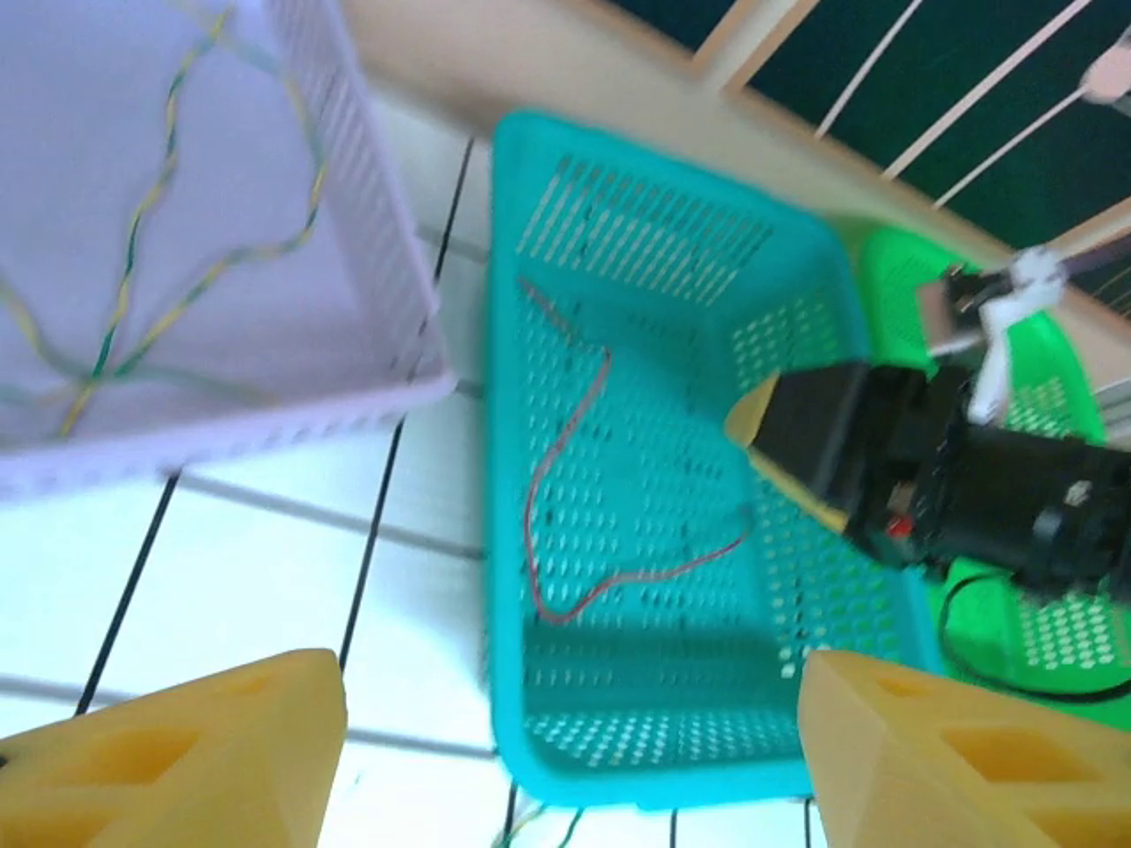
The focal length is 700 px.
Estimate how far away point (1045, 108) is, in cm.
47.7
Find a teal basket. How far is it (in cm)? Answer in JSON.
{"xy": [658, 702], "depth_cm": 40.6}
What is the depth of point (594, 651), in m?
0.401
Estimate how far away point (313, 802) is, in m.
0.085
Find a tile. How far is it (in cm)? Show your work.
Location: (414, 663)
Opposite edges: (414, 735), (445, 556)
Size in pixels = sqrt((445 - 414)^2 + (735 - 556)^2) = 182 px
Physical size ≈ 9.1 cm
Distance = focal length * physical size / size in pixels = 700 * 9.1 / 182 = 35.0 cm
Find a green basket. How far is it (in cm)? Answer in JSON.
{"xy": [1070, 645], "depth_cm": 53.8}
